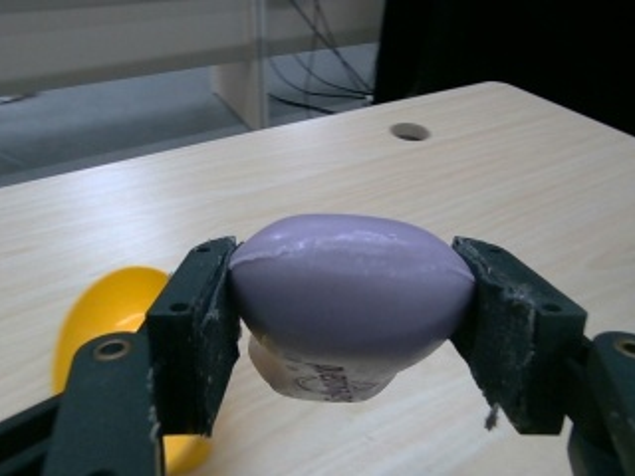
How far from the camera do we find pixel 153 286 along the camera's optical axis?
25.5 centimetres

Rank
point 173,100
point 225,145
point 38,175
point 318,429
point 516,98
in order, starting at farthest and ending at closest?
point 173,100 > point 38,175 > point 516,98 > point 225,145 > point 318,429

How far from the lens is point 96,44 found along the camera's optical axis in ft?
4.657

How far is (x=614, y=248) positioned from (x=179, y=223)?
39.0cm

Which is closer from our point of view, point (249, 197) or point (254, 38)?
point (249, 197)

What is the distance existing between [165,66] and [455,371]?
5.347 ft

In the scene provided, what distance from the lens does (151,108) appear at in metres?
1.980

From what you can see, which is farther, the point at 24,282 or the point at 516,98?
the point at 516,98

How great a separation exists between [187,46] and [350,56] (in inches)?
34.73

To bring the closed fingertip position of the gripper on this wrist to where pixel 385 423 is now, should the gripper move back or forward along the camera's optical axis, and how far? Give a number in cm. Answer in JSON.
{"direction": "forward", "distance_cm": 13.7}

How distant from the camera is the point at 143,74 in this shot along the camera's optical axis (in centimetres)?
154.6

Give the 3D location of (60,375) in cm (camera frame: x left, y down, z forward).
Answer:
(12.5, 6.7, 20.6)

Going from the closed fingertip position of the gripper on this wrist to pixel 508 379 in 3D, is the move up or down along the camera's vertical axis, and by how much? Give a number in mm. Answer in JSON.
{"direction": "down", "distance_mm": 17}

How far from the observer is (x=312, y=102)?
1.994 meters

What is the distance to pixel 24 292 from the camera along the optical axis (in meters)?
0.312

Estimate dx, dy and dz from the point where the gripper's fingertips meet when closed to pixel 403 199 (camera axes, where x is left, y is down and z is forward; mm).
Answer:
(-78, -46, 317)

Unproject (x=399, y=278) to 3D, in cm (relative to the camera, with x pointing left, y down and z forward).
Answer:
(-1.5, 0.8, 8.0)

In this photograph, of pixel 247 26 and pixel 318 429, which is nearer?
pixel 318 429

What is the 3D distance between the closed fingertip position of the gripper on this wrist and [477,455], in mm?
189

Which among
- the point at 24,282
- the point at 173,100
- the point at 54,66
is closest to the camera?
the point at 24,282

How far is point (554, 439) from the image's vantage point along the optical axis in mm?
250

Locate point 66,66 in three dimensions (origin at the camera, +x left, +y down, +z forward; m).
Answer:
(0.832, -0.569, 1.403)

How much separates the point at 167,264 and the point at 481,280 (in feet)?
0.985

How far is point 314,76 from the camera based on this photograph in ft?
7.036

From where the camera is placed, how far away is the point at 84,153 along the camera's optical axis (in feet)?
5.380

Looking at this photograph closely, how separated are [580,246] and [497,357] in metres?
0.370

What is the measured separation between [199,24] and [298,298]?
1754 millimetres
